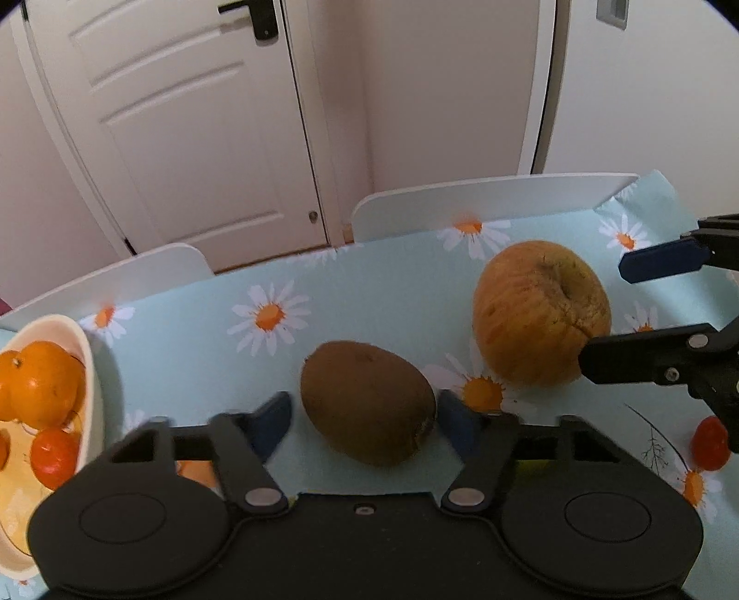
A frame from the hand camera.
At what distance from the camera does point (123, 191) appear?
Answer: The camera is 90.3 centimeters from point (123, 191).
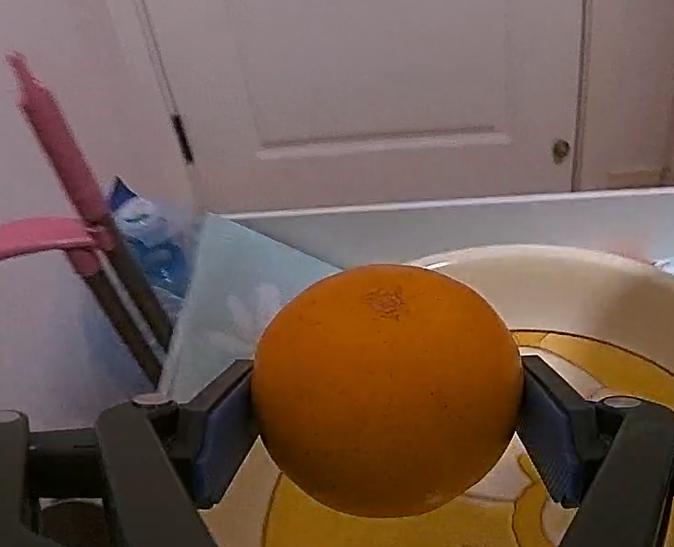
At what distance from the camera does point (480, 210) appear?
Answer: The camera is 26.0 centimeters from point (480, 210).
